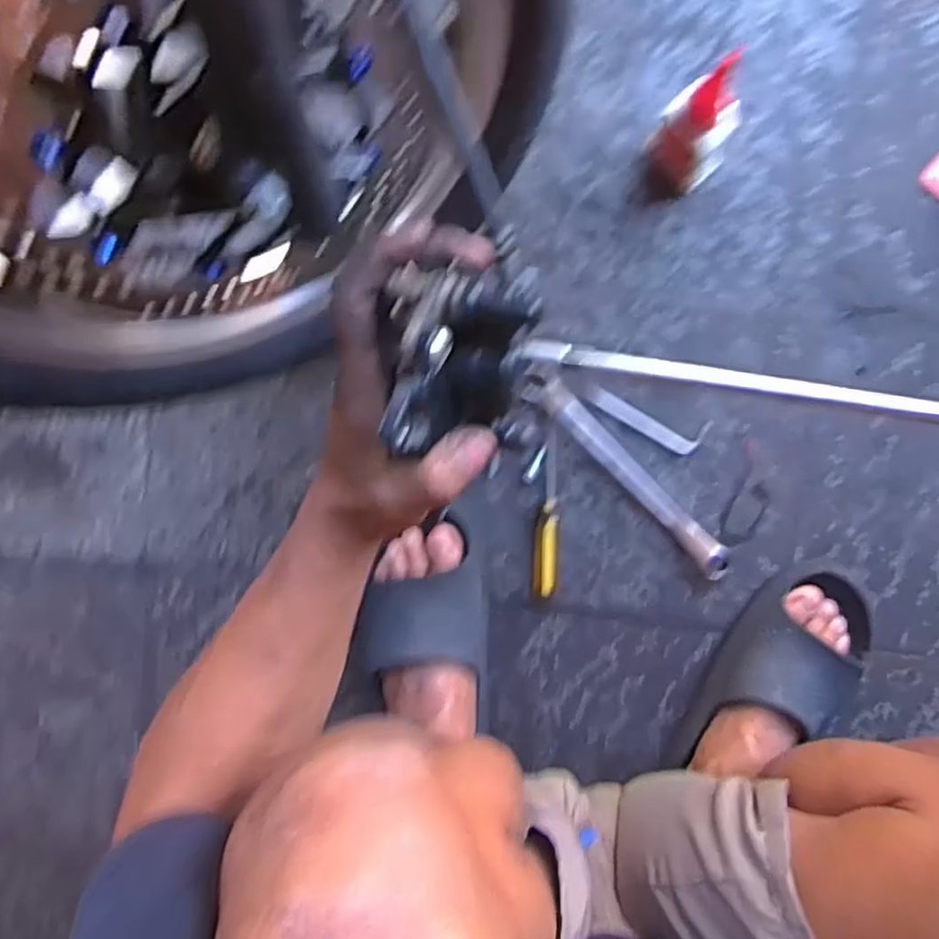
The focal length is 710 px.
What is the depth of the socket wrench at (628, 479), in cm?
64.4
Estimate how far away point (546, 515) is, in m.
0.642
